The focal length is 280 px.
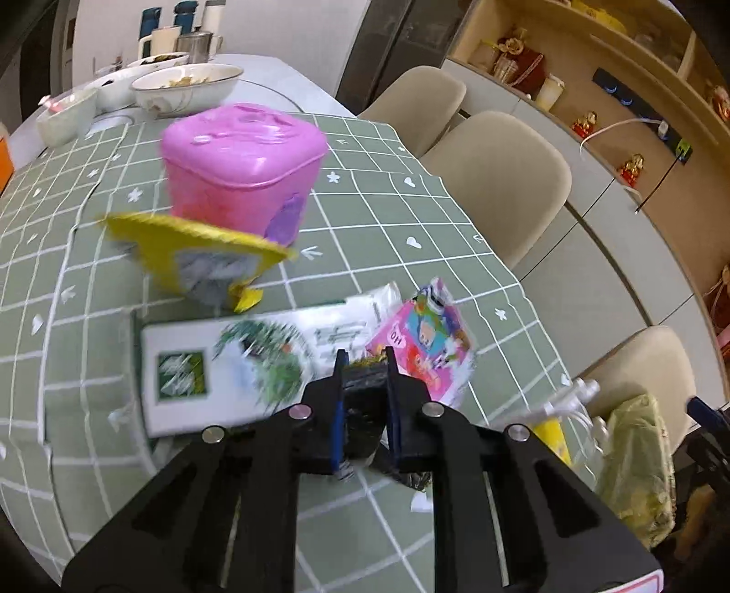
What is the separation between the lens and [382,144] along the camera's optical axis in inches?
14.40

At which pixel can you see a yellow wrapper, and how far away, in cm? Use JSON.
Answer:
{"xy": [196, 251], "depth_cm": 7.5}

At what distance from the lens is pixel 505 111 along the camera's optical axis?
0.735 meters

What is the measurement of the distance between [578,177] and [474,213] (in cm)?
37.6

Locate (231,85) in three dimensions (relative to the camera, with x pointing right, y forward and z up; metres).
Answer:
(-0.181, 0.278, 0.284)

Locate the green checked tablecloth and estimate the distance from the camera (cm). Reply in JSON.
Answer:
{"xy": [410, 219], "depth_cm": 27.4}

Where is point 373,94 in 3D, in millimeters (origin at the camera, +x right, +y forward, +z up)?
(61, 1289, 1099)

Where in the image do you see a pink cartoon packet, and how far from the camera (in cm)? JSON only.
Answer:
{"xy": [429, 346], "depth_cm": 15.5}

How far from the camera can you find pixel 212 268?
0.282 ft

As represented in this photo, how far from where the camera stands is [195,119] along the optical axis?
11.0 centimetres

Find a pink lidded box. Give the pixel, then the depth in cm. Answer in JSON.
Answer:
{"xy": [241, 159], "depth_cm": 10.4}

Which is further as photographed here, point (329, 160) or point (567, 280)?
point (567, 280)

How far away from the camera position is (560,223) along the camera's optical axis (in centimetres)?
70.4

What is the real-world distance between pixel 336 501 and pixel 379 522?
0.090ft

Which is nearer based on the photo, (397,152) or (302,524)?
(302,524)

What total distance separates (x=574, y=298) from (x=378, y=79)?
4.660 feet

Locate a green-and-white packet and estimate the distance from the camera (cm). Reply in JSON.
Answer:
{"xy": [219, 365], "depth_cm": 11.1}

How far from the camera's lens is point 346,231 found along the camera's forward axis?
0.764ft

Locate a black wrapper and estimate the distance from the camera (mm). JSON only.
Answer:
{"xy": [365, 383], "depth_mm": 96}

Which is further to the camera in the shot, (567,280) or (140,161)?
(567,280)

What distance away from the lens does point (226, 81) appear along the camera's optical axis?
0.258 meters

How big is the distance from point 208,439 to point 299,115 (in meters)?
0.420

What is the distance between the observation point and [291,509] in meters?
0.046
